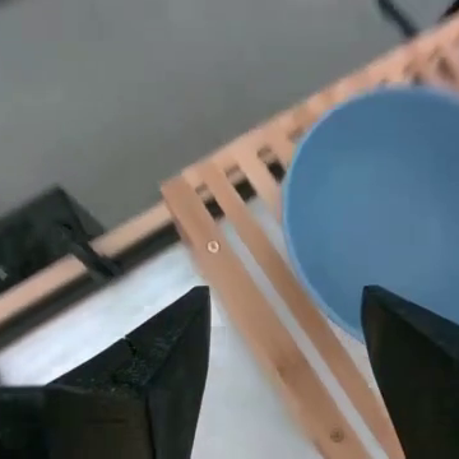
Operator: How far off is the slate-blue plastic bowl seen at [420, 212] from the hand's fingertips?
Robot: 181 millimeters
